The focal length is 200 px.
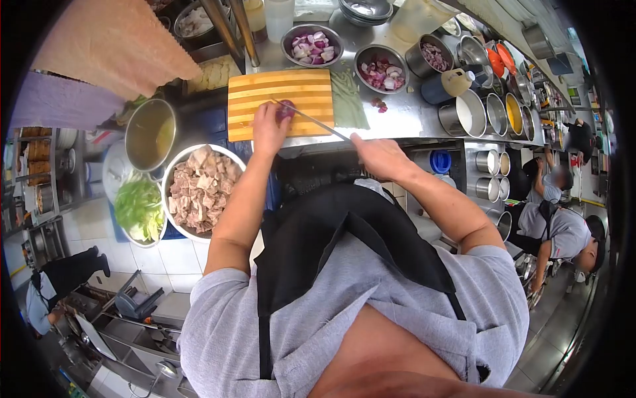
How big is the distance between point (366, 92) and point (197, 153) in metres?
0.575

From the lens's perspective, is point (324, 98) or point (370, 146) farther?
point (324, 98)

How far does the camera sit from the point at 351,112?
55.6cm

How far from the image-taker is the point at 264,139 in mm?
440

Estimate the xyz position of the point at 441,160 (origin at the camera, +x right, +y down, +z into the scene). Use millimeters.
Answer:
(818, -265, 1102)

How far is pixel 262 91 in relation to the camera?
1.652ft

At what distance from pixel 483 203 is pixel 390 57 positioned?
0.861 m

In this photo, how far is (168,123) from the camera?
2.189 feet

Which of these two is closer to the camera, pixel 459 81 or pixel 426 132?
pixel 459 81

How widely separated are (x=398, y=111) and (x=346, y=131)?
19.8 cm

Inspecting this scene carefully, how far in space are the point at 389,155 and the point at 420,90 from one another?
0.427m

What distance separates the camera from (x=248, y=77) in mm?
494

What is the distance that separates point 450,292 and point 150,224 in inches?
40.34

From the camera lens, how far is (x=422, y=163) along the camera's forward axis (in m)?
1.245

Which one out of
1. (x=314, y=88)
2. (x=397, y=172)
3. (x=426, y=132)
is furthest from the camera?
(x=426, y=132)

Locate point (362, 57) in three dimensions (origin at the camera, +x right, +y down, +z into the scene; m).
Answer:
(0.146, -0.433, 0.489)

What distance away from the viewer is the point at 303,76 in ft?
1.658

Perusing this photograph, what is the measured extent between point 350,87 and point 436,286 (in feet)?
1.880

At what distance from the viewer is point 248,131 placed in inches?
20.61

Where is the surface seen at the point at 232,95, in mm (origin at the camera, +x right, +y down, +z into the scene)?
(-236, -307, 499)

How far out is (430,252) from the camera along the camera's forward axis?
0.239 metres

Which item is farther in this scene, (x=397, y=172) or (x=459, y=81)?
(x=459, y=81)

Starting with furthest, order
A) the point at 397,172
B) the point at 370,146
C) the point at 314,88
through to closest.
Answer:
the point at 314,88
the point at 370,146
the point at 397,172
